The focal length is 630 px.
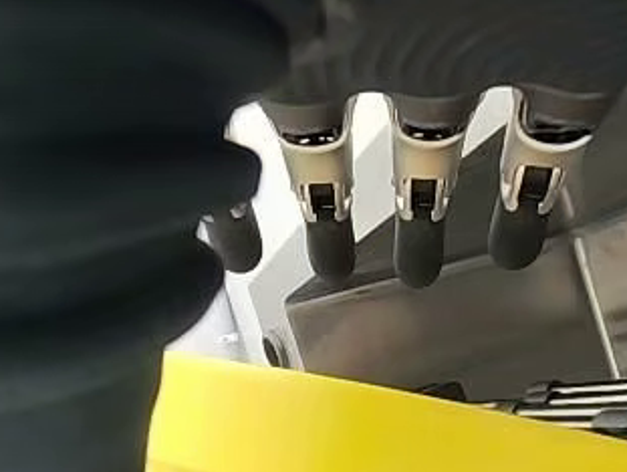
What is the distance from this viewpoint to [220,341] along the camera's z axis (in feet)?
1.52

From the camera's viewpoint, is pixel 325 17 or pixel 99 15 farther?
pixel 325 17

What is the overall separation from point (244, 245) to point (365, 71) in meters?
0.10

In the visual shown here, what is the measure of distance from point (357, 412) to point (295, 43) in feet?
0.23

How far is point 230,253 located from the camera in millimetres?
171

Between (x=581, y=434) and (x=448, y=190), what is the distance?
0.08 metres

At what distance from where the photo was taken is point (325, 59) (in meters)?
0.08

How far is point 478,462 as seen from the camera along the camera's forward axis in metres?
0.11

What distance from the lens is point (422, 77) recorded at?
0.289ft

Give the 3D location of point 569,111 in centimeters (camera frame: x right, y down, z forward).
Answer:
(4.6, -2.2, 11.6)

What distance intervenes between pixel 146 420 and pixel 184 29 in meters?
0.04

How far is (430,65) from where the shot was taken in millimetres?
85

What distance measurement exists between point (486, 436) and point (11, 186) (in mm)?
93

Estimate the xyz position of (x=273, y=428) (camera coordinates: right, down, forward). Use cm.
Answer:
(-0.8, 3.8, 12.2)

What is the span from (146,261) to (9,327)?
0.50 inches

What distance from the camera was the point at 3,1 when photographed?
0.05 meters

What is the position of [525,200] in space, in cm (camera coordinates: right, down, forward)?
(5.3, -0.9, 15.7)

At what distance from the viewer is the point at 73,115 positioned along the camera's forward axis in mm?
51

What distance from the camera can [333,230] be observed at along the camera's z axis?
0.590 ft
